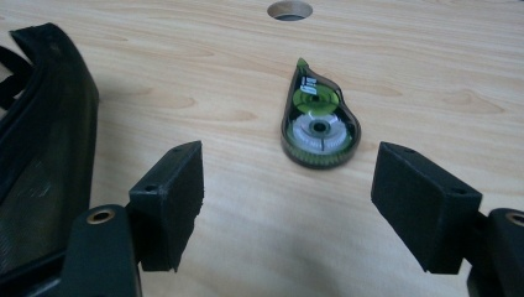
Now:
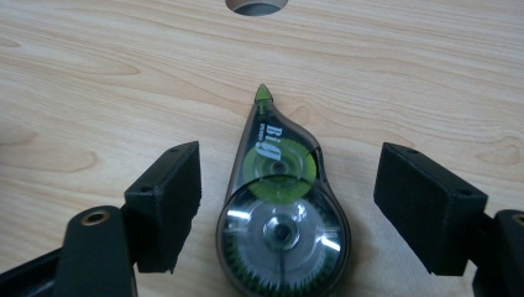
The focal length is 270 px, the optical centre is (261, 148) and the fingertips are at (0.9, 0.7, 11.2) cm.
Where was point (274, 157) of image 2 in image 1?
[312, 93]
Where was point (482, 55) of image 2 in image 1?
[451, 44]
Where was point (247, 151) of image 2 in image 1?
[295, 91]
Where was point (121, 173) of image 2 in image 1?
[212, 109]
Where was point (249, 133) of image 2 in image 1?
[295, 82]
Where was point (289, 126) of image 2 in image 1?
[320, 78]
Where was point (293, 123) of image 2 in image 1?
[322, 77]
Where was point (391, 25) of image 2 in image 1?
[387, 26]
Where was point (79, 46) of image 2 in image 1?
[168, 39]
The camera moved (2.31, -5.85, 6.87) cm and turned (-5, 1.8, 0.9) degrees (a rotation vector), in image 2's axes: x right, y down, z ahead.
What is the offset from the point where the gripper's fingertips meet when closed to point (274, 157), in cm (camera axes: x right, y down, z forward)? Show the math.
Same point in image 1: (312, 93)
Lens distortion: small
With the camera's turn undone = (312, 93) rotated by (5, -1.8, -0.9) degrees = (303, 68)
Shift in y = 68 − 157 = -89 px
Pixels from centre = 68 − 148 = -80 px
Depth = (focal length × move down − pixels from centre × move ahead) / shift = (270 × (-5.85) − (-80) × 6.87) / (-89) = (-1579.5 − (-549.6)) / (-89) = -1029.9 / (-89) = 11.6 cm
Right of the camera = (x − centre x) × depth / focal length = (274 − 261) × 11.6 / 270 = 0.6 cm
Down from the camera = (y − centre y) × depth / focal length = (157 − 148) × 11.6 / 270 = 0.4 cm
Offset = (right, down, depth) − fingertips = (0.6, 0.4, 11.6) − (0.9, 0.7, 11.2) = (-0.3, -0.3, 0.4) cm
Between the fingers? yes
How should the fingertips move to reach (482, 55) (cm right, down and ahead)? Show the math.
Same point in image 1: (451, 44)
Lens distortion: small
With the camera's turn undone = (451, 44) rotated by (5, -1.8, -0.9) degrees = (444, 16)
Shift in y = 16 − 55 = -39 px
Pixels from centre = 16 − 148 = -132 px
Depth = (focal length × move down − pixels from centre × move ahead) / shift = (270 × (-5.85) − (-132) × 6.87) / (-39) = (-1579.5 − (-906.84)) / (-39) = -672.66 / (-39) = 17.2 cm
Right of the camera = (x − centre x) × depth / focal length = (482 − 261) × 17.2 / 270 = 14.1 cm
Down from the camera = (y − centre y) × depth / focal length = (55 − 148) × 17.2 / 270 = -5.9 cm
Offset = (right, down, depth) − fingertips = (14.1, -5.9, 17.2) − (0.9, 0.7, 11.2) = (13.2, -6.6, 6.0) cm
Between the fingers? no
